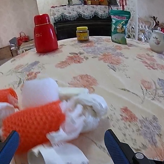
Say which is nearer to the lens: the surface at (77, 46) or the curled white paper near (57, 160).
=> The curled white paper near (57, 160), I think.
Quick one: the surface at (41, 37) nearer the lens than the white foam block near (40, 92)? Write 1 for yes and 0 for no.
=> 0
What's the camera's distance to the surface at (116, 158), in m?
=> About 0.079 m from the camera.
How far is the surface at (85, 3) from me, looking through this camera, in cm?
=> It's about 220.5 cm away.
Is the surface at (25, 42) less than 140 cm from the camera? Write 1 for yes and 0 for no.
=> 0
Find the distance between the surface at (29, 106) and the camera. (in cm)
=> Estimated at 21.5 cm.
